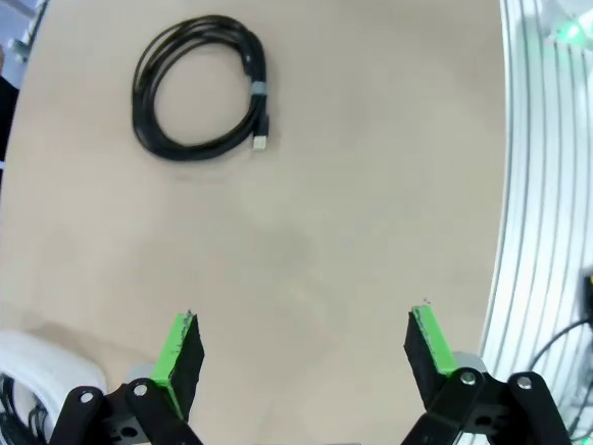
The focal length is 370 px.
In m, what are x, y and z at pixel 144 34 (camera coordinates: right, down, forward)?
(-0.174, -0.214, 0.359)

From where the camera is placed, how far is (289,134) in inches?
13.39

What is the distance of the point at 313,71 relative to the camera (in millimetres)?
339

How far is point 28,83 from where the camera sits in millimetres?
377

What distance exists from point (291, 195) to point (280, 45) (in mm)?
154

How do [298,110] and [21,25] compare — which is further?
[21,25]

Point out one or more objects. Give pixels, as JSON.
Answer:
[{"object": "clear bin", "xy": [20, 358]}]

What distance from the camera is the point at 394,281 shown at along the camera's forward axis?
1.079 ft

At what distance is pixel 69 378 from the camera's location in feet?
1.026

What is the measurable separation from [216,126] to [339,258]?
173 mm

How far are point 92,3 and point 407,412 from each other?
610mm

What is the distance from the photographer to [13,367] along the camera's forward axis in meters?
0.263

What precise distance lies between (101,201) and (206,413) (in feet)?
0.829

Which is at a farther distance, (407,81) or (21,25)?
(21,25)

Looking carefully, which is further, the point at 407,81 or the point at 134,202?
the point at 134,202

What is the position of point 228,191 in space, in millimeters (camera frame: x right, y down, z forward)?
(-65, -29, 346)

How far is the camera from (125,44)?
0.361 m

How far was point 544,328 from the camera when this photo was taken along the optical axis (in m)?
0.447
